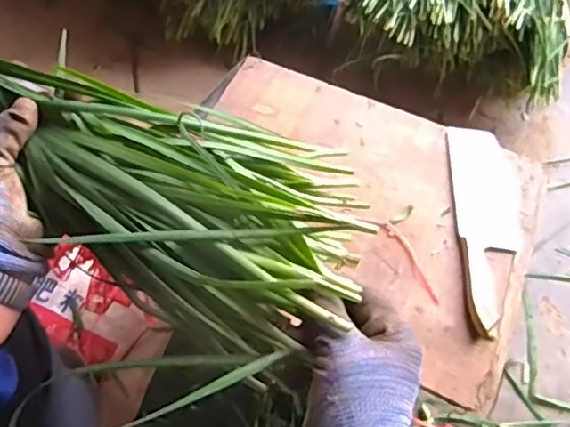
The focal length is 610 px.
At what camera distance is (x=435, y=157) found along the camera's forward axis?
2.708ft

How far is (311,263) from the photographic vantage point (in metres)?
0.422

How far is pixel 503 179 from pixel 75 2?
0.932 m

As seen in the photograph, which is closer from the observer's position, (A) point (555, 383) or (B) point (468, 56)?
(A) point (555, 383)

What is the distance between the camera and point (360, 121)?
33.55 inches

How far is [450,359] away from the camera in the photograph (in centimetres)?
68.9

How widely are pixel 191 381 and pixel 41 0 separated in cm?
84.1

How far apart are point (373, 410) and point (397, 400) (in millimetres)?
17

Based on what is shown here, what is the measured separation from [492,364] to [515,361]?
13.07 inches

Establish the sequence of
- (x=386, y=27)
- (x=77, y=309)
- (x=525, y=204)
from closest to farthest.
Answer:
(x=525, y=204)
(x=77, y=309)
(x=386, y=27)

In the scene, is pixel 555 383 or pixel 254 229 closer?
pixel 254 229

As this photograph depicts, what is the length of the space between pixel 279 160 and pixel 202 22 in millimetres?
712

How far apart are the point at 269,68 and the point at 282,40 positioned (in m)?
0.373

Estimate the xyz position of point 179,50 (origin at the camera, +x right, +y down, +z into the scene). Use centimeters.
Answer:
(-21.3, -33.0, 120.3)

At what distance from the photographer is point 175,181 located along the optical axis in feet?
1.386

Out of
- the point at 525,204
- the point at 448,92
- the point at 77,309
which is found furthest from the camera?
the point at 448,92

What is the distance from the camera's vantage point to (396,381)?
0.387 m

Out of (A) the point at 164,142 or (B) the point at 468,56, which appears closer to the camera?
(A) the point at 164,142

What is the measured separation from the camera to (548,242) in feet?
3.602

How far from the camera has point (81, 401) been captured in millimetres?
692

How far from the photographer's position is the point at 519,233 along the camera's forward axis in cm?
77.3

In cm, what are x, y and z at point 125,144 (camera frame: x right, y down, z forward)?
(-11.4, -4.9, 42.6)

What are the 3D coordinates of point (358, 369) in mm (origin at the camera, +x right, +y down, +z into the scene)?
(44, 95, 386)
